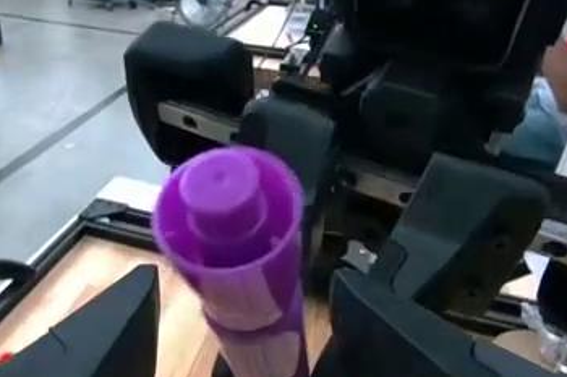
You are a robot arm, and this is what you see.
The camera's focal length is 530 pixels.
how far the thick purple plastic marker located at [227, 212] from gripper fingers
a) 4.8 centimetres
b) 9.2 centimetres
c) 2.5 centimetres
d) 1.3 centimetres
a)
